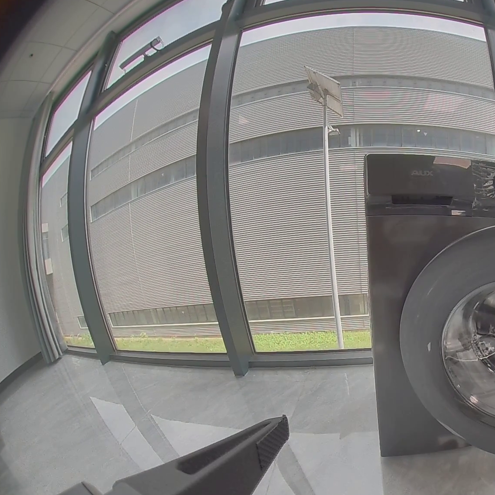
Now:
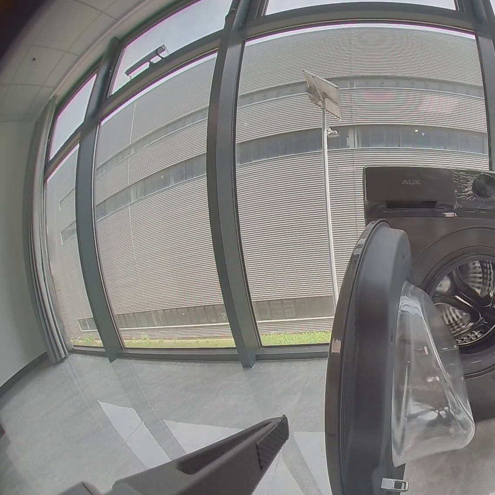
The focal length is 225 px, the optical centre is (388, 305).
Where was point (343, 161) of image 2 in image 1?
[344, 160]
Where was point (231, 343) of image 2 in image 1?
[223, 348]
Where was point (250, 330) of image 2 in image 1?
[242, 335]
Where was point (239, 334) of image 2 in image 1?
[230, 339]
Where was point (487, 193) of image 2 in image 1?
out of view
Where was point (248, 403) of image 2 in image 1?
[239, 415]
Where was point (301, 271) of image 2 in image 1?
[297, 273]
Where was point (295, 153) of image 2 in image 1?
[296, 152]
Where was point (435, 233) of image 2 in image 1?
[449, 233]
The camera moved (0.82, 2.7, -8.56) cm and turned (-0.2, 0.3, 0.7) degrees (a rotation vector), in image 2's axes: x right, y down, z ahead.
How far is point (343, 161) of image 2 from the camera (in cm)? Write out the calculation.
Same point in image 1: (344, 160)
Lens distortion: too large to triangulate
Depth by eye ≈ 100.7 cm
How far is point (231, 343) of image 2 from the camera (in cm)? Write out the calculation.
Same point in image 1: (223, 348)
Lens distortion: too large to triangulate
Depth by eye ≈ 127.4 cm
